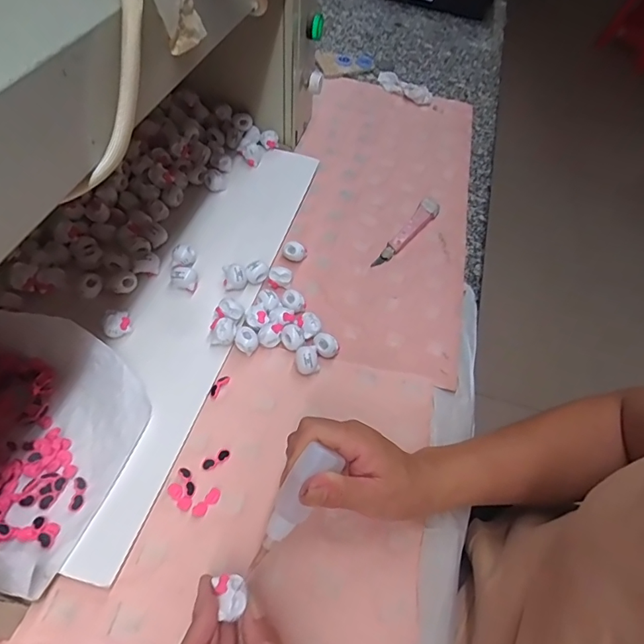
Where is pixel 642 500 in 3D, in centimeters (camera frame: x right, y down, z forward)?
(18.2, 10.1, 24.4)

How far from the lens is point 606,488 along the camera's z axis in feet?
0.893

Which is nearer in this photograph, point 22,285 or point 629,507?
point 629,507

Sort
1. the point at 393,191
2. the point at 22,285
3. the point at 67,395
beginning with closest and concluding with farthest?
the point at 67,395
the point at 22,285
the point at 393,191

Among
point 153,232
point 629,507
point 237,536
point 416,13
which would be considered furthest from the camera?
point 416,13

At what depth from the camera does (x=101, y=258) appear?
0.461 m

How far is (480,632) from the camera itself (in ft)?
1.002

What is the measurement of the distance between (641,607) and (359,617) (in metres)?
0.186

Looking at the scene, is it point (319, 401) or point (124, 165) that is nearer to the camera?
point (319, 401)

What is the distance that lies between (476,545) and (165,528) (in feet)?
0.824

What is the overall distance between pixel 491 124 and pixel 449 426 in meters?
0.571

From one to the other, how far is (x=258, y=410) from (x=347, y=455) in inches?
4.93

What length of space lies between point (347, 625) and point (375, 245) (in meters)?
0.383

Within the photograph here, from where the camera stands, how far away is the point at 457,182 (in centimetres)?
63.5

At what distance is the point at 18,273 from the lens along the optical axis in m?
0.430

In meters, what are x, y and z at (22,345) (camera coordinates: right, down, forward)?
(-0.253, 0.020, 0.395)

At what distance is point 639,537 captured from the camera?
0.232 m

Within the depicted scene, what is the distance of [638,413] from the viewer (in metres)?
0.347

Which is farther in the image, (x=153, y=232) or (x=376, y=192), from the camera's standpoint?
(x=376, y=192)

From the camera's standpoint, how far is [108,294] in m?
0.452

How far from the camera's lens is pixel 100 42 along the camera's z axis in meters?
0.242

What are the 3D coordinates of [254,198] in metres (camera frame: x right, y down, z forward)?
(-0.086, -0.160, 0.587)

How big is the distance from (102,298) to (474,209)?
46.7 centimetres
